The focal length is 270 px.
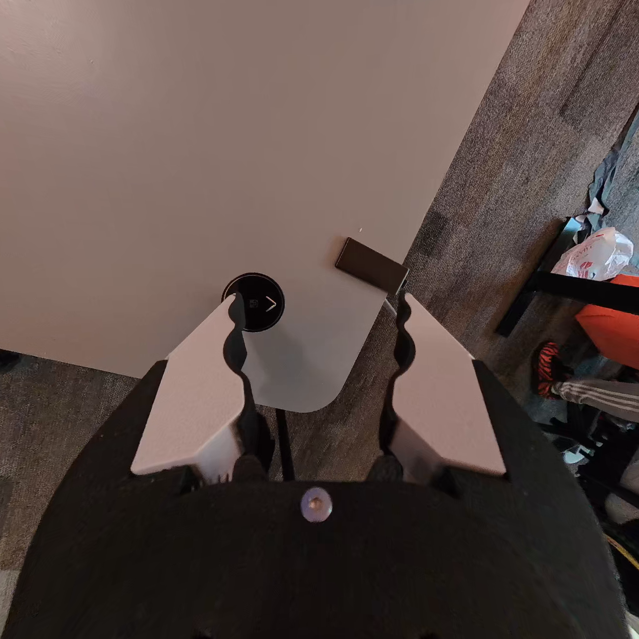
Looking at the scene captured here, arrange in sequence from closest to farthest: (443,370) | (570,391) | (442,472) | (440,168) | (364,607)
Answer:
1. (364,607)
2. (442,472)
3. (443,370)
4. (440,168)
5. (570,391)

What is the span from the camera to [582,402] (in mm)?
1173

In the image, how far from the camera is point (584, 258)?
113.4cm

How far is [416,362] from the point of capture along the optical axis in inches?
3.45

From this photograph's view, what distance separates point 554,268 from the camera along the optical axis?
3.862 ft

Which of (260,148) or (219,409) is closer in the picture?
(219,409)

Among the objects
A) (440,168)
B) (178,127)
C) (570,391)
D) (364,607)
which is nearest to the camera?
(364,607)

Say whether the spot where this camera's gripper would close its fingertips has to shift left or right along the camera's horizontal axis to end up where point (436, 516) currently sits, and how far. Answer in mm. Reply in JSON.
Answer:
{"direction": "right", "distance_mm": 20}

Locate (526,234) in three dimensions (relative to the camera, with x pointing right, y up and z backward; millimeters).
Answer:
(869, 359, -1126)

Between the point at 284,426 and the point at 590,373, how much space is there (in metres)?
1.77

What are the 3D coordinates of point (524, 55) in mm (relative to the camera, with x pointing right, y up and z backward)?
(689, 889, -904)

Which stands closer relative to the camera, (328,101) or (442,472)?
(442,472)

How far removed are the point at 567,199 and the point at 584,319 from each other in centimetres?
59.3

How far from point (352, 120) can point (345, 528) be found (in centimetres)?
16.4

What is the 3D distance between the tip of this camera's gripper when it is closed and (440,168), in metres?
0.10

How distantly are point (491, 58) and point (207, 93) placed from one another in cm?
14.7

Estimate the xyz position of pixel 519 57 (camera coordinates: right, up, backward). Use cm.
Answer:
(67.3, 88.2, -90.3)

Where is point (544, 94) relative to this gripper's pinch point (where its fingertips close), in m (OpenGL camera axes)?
(0.804, 0.791, -0.807)

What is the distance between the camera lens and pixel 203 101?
12.0 centimetres

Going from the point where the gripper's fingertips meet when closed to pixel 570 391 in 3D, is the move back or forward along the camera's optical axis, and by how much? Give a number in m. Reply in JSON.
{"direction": "forward", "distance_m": 1.048}

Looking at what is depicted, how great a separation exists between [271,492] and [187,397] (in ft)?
0.12

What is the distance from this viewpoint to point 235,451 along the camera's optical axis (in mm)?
70

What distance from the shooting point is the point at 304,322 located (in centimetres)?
16.4

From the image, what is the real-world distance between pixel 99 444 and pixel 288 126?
0.476 ft

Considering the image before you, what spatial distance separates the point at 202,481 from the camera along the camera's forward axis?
0.210ft

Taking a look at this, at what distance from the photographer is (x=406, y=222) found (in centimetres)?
16.0

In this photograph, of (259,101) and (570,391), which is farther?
(570,391)
